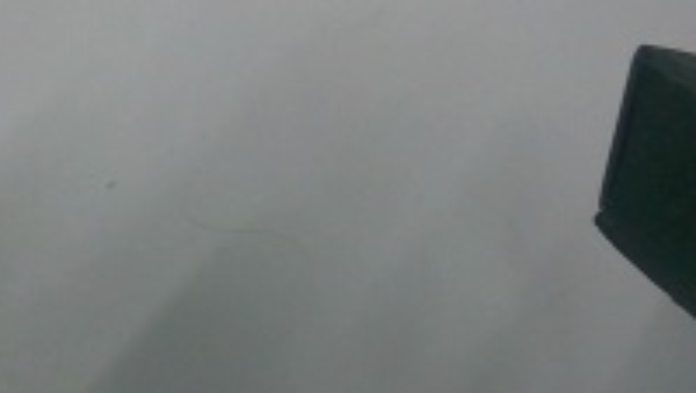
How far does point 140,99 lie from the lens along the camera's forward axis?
14.5 centimetres

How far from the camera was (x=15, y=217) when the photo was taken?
0.132 m

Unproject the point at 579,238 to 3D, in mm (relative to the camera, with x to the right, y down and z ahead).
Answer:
(38, 7, 138)

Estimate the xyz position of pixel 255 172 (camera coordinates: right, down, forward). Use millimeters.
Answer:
(-17, -5, 140)

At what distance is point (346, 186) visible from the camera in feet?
0.458

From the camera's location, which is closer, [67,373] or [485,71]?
[67,373]

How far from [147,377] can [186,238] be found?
0.081 feet

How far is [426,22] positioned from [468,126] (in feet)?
0.085

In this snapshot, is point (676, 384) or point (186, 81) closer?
point (676, 384)

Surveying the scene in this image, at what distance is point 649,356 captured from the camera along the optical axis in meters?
0.129

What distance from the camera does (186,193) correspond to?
13.7 centimetres

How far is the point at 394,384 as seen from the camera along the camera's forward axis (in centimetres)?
12.4

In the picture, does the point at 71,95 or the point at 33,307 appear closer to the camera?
the point at 33,307

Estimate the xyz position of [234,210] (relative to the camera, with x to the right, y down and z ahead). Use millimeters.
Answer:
(-21, 2, 136)

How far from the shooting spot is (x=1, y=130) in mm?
140

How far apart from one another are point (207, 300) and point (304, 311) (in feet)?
0.054

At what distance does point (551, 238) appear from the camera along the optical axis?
0.451 feet

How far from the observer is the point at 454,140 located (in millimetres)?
145

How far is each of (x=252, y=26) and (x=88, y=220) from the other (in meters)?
0.054

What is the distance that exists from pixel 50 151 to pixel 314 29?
5.9 centimetres

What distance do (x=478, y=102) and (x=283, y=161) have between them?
39 millimetres
